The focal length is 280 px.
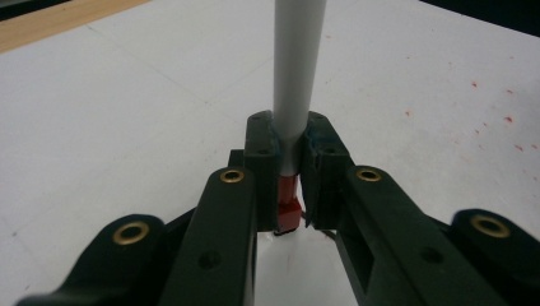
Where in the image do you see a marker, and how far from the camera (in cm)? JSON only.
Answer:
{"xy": [296, 77], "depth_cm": 8.7}

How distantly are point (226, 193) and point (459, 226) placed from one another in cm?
5.6

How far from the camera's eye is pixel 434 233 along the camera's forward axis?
0.058 metres

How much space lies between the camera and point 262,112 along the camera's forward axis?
12.1cm

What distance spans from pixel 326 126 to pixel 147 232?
0.232ft

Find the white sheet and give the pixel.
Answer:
(129,115)

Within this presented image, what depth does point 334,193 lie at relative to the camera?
88mm

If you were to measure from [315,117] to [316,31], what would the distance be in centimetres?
4.0

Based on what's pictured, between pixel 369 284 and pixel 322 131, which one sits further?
pixel 322 131

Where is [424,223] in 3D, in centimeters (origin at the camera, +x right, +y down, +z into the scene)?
(3.4, 1.6, 6.1)

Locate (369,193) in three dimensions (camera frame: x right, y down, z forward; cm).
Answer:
(2.6, 1.0, 7.1)

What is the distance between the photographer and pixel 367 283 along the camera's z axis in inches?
2.76

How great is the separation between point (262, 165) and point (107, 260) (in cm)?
4.6

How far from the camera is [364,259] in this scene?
7.4 centimetres

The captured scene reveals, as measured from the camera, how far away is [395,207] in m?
0.066

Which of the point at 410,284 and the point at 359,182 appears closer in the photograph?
the point at 410,284

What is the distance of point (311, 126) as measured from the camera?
0.105 m

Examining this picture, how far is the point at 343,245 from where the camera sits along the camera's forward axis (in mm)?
84

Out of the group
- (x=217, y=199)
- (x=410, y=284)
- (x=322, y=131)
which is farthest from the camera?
(x=322, y=131)
